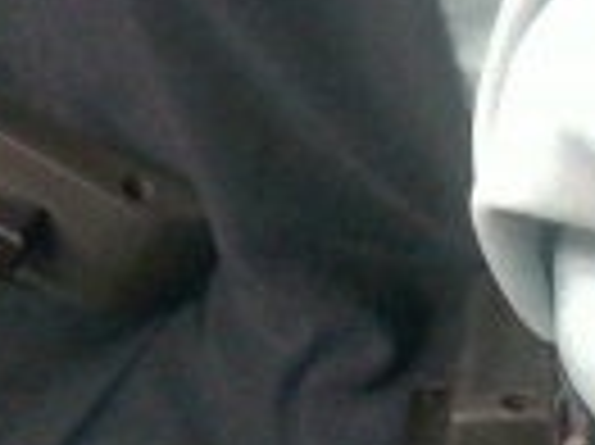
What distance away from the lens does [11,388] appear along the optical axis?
6.72 inches

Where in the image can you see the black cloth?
(138, 20)

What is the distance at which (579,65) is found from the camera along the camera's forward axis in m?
0.06

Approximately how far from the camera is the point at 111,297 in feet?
0.49

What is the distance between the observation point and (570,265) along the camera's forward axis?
6.7 cm
